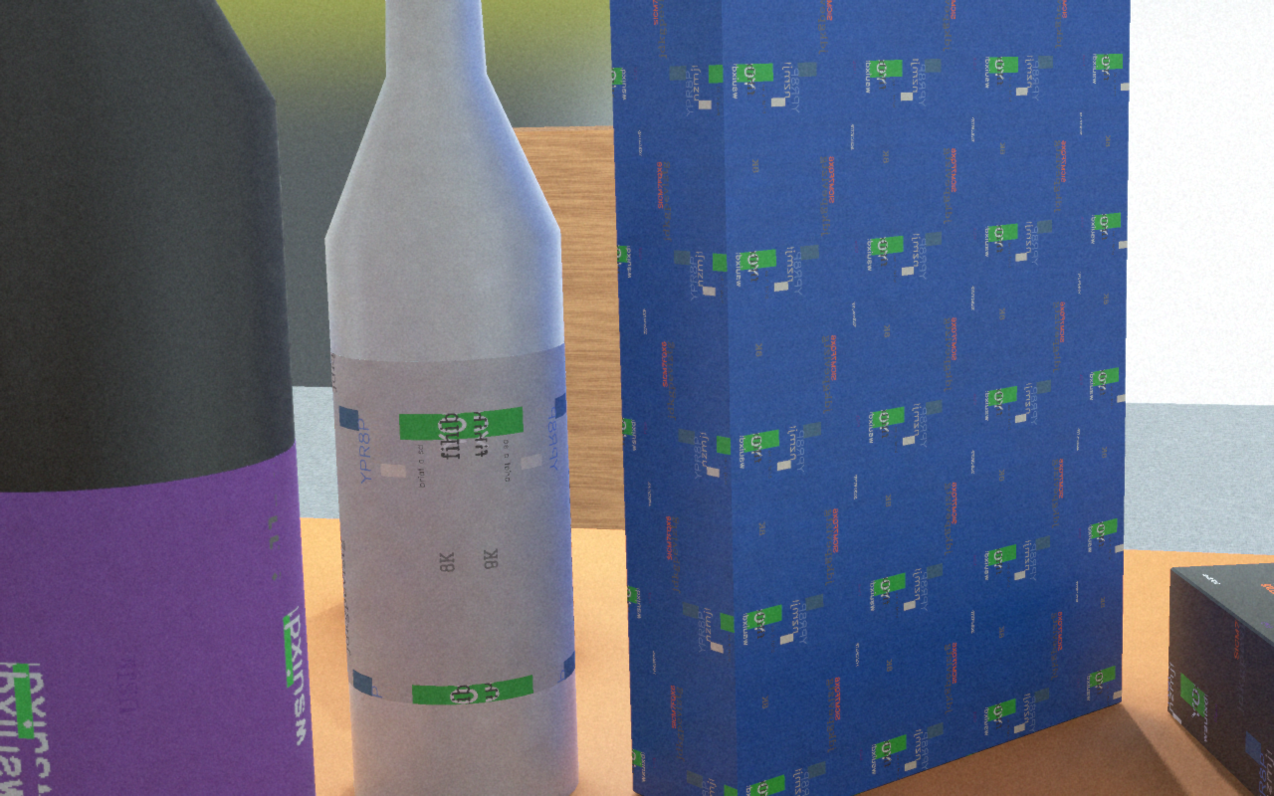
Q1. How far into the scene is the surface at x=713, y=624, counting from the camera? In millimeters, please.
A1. 618

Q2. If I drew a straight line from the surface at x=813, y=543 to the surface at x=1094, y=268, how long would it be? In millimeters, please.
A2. 157

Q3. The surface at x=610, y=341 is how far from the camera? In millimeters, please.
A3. 2420

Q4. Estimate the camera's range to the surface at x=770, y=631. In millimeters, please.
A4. 621

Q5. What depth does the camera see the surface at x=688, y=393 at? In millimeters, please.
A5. 614

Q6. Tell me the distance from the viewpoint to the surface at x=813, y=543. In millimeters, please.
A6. 628

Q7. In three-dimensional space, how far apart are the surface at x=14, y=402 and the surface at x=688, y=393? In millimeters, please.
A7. 252

